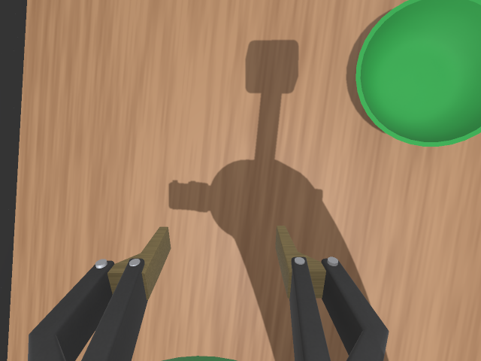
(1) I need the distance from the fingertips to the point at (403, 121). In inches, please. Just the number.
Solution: 6.1
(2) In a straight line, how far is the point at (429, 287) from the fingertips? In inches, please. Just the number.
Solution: 6.7
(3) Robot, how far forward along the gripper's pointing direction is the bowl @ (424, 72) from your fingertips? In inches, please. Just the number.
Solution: 2.7
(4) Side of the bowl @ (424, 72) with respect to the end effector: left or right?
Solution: right
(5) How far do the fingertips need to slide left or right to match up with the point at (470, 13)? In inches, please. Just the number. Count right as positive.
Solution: +6.3
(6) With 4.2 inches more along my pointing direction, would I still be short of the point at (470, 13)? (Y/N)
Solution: N
